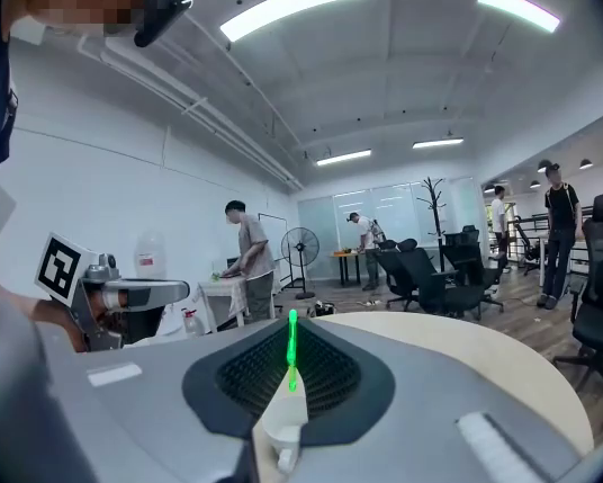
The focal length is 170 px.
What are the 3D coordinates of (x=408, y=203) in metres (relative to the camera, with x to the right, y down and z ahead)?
(2.916, -1.019, 4.124)

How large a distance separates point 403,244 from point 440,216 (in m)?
3.338

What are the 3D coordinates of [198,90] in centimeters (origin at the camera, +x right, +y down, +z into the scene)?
(-151.3, -222.0, 174.6)

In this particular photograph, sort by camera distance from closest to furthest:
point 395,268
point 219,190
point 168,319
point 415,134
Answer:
point 168,319 → point 395,268 → point 219,190 → point 415,134

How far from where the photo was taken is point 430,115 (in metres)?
2.836

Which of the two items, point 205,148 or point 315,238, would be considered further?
point 315,238

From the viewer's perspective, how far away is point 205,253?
2133 millimetres

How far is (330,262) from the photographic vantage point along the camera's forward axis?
4840 mm

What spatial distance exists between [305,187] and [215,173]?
3.054m

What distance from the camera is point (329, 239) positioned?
15.912ft

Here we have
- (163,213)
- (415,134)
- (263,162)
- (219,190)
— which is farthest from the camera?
(415,134)

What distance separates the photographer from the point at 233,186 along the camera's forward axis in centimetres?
282.4

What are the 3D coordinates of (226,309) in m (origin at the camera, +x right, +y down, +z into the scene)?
(-1.114, 1.019, 2.336)

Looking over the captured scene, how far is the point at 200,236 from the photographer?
209.4 cm

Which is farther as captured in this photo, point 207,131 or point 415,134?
point 415,134

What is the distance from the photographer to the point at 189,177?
1959 millimetres

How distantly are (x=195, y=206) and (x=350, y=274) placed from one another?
3.995 meters

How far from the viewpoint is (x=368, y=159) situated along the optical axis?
4392 mm

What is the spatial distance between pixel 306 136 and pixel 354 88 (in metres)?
1.673

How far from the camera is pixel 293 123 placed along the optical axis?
3309 millimetres

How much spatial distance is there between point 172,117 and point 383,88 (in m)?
3.578

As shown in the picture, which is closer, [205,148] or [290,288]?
[205,148]

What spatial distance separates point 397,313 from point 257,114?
3.808m
